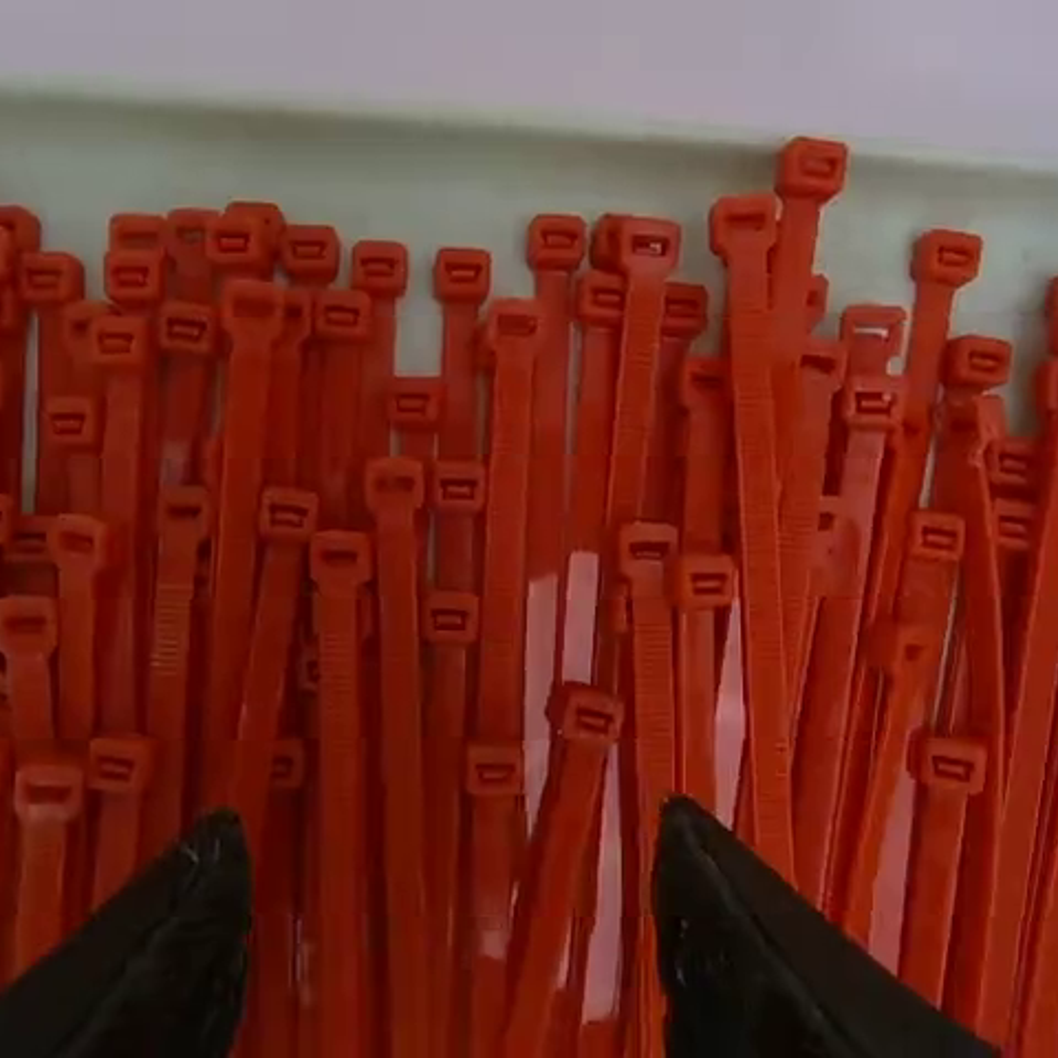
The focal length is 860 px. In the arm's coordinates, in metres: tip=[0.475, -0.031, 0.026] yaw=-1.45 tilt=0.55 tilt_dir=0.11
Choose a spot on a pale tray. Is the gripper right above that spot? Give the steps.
Pale tray: at (391, 155)
Where the gripper would land: (453, 779)
Offset right in the image ≈ -0.010 m
Offset up in the image ≈ 0.102 m
Image right, in the arm's axes = (cos(yaw), sin(yaw)) = (cos(-1.45), sin(-1.45)) = (0.121, -0.993)
Image up, in the arm's axes = (-sin(yaw), cos(yaw)) = (0.993, 0.121)
Move = offset right * image right + offset up * image up = -0.010 * (0.121, -0.993) + 0.102 * (0.993, 0.121) = (0.100, 0.022) m
Goal = tip + move = (0.475, -0.031) + (0.100, 0.022) = (0.575, -0.009) m
Length of the move = sqrt(0.100^2 + 0.022^2) = 0.102 m
Lined up (within 0.02 m)? 0.102 >= 0.02, so no
